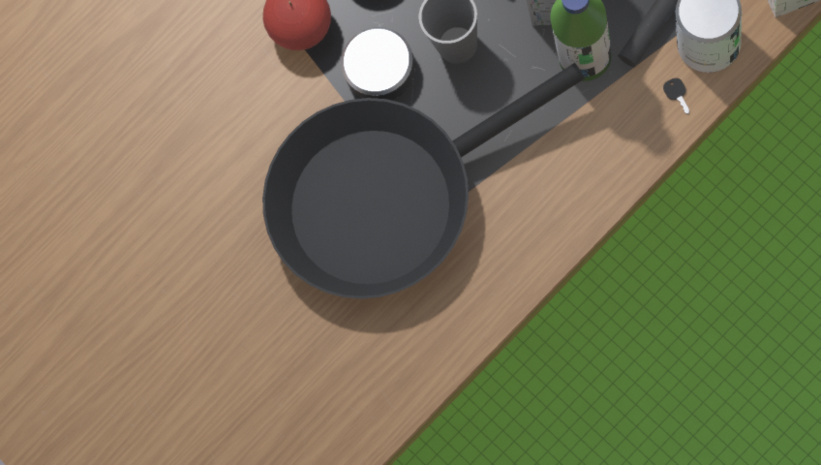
Input: Would you say the key located at (676, 91) sits under 480 cm away from the camera?
Output: Yes
Input: Estimate depth: the pan located at (378, 191). Give it in cm. Just the number.
Output: 264
Input: Could you estimate how far the surface at (412, 202) is from the camera, in cm? Just the number.
Output: 263
Input: Q: distance between the surface at (391, 96) and the pan located at (378, 191), in cm? Just the number.
Output: 11
Input: distance from camera to the can located at (709, 33), in cm? Just the number.
Output: 252
Input: Find the depth of the surface at (315, 438). Give it in cm. Just the number.
Output: 258
Input: How much distance separates the camera from the surface at (391, 96), in cm? Just the number.
Output: 265
